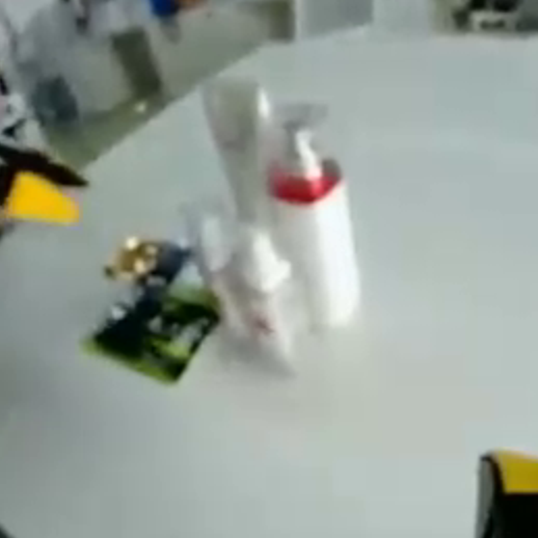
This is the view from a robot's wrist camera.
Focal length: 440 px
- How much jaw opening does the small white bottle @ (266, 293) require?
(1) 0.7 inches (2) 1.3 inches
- (2) 1.3 inches
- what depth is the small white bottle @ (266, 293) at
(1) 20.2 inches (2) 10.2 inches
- (2) 10.2 inches
